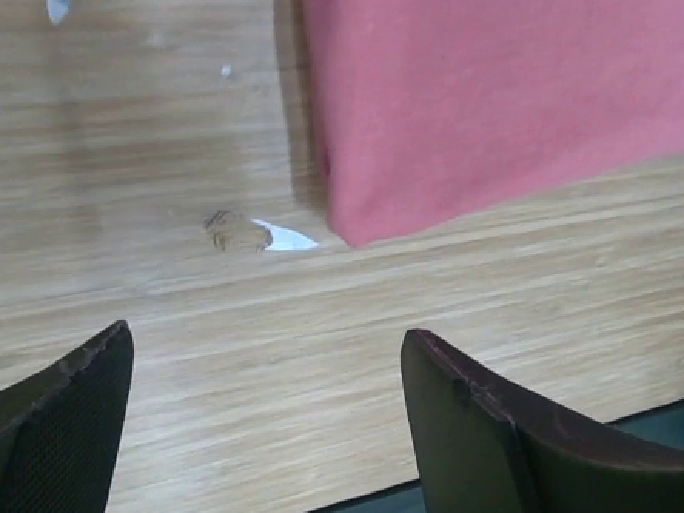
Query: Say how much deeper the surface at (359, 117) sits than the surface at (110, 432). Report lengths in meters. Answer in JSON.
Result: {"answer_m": 0.050}
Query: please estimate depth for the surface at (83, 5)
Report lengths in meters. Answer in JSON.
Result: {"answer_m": 0.141}
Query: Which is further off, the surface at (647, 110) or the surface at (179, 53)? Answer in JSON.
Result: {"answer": "surface at (647, 110)"}
